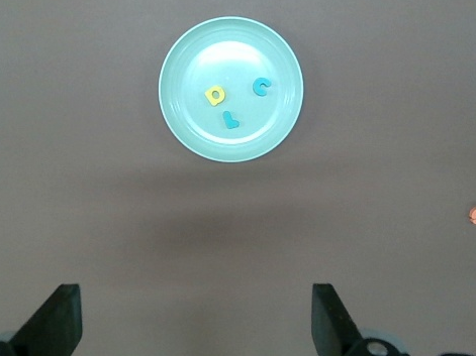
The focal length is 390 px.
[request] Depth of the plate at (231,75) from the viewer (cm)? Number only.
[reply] 55.1
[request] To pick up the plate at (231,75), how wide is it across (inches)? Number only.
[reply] 7.7
